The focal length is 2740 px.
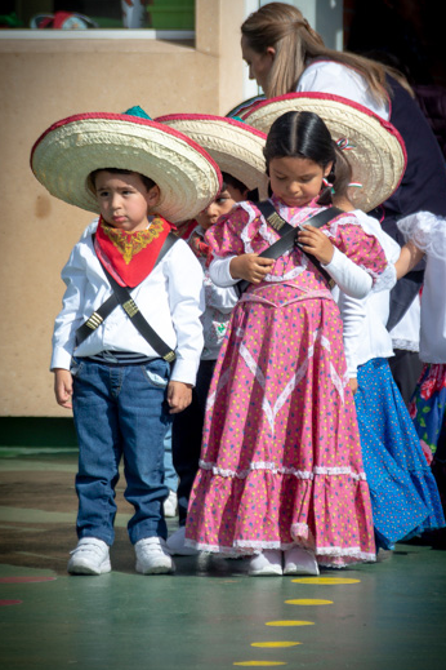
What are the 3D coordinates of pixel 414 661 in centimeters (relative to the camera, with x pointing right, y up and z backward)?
(48, -81, -682)

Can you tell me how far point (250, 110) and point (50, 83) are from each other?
18.8 feet

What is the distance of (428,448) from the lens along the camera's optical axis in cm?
1085

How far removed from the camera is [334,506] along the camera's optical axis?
29.7 ft

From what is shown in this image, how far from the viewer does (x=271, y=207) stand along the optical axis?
30.9ft

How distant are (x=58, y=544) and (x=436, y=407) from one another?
167 cm

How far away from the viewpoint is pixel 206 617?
307 inches

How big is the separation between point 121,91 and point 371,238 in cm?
669

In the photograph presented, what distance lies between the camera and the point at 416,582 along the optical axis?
8935mm

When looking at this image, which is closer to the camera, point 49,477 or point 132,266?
point 132,266

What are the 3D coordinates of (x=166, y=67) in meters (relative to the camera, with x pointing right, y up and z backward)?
(-0.33, 1.55, -15.91)

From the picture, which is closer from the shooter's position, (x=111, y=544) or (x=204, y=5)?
(x=111, y=544)

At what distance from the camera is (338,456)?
9191 mm

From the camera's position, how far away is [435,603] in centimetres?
823

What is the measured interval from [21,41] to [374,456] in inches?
269

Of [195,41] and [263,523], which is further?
[195,41]

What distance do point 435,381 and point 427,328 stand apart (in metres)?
0.22

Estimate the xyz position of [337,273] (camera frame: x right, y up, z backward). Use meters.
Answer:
(0.38, 0.21, -9.22)

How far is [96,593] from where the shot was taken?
27.6 feet

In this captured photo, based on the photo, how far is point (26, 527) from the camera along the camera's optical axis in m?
11.0

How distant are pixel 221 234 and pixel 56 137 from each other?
2.43ft
